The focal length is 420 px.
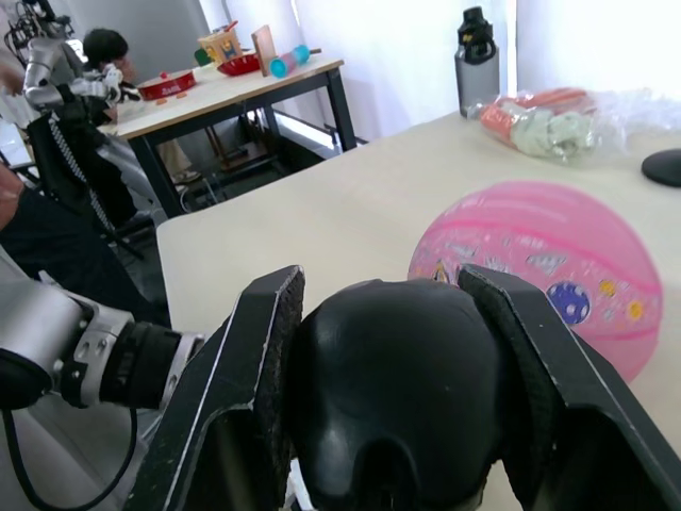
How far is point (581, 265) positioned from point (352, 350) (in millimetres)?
231

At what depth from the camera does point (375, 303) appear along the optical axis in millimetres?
72

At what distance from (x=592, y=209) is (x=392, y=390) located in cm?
26.8

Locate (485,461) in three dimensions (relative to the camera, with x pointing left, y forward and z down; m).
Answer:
(-0.021, 0.060, 0.031)

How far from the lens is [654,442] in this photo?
0.178 ft

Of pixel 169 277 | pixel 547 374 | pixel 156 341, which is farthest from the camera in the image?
pixel 169 277

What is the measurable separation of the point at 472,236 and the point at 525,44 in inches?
34.59

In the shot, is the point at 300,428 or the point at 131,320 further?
the point at 131,320

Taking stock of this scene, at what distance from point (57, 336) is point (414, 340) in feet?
0.999

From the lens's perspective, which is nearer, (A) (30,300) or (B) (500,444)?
(B) (500,444)

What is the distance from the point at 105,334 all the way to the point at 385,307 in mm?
287

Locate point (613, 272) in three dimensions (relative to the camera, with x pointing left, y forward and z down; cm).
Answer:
(-16.3, 24.8, 1.2)

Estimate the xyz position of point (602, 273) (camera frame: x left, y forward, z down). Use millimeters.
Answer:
(-156, 246, 12)

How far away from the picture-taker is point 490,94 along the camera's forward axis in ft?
2.801

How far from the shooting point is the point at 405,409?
6.1cm

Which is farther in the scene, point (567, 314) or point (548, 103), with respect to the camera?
point (548, 103)

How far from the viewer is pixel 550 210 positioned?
10.69 inches

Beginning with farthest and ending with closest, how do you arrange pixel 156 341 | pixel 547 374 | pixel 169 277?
pixel 169 277, pixel 156 341, pixel 547 374

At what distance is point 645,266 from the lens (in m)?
0.264

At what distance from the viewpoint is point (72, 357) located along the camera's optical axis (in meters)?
0.286

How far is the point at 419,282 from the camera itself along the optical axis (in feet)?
0.261

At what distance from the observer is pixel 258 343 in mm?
66
